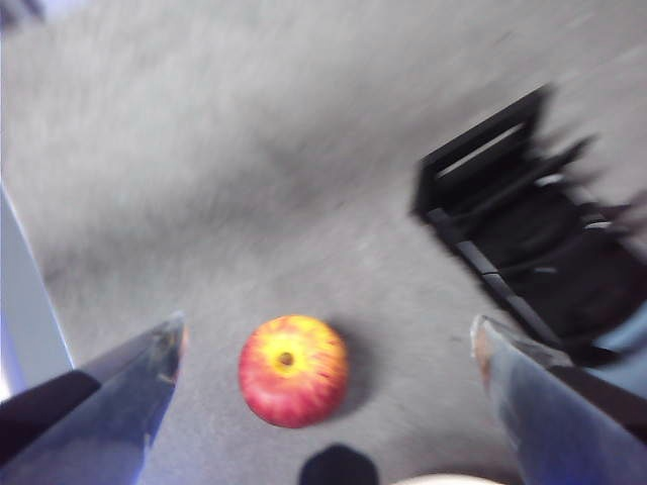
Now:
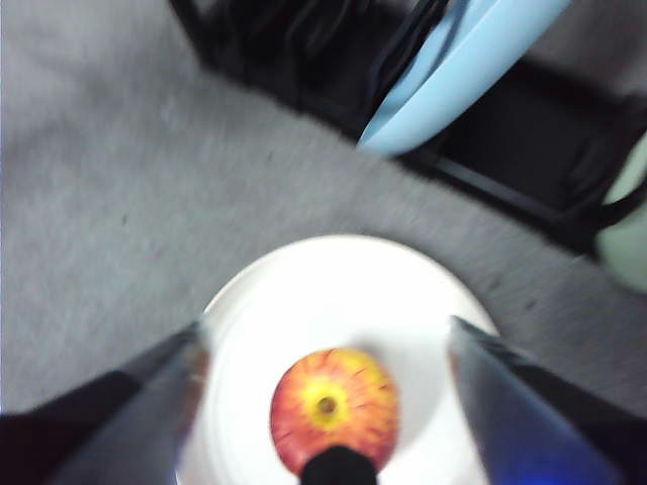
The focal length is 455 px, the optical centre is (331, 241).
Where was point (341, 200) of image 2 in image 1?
hidden
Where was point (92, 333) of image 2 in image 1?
[232, 449]
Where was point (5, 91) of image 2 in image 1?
[224, 152]
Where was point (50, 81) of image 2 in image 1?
[269, 161]
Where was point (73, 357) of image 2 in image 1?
[207, 465]
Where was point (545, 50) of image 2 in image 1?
out of view
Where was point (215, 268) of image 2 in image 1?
[371, 437]
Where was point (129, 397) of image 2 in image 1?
on the gripper
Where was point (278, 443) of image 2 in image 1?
moved
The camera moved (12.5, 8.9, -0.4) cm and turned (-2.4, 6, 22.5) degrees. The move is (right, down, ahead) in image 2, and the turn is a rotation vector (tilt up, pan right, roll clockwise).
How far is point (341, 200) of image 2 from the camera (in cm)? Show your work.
Same point in image 1: hidden, so can't triangulate
Depth by eye ≈ 33.4 cm
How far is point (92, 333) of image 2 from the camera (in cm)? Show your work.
Same point in image 1: (232, 449)
Lens distortion: small
With the camera's turn undone = (232, 449) rotated by (2.4, -6, -22.5) degrees = (269, 461)
Disparity in x = 269 − 92 = 177 px
Pixels from centre = 269 − 331 = -62 px
Depth = (focal length × move right − pixels from centre × move ahead) / disparity = (455 × 12.5 − (-62) × (-0.4)) / 177 = (5687.5 − 24.8) / 177 = 5662.7 / 177 = 32.0 cm
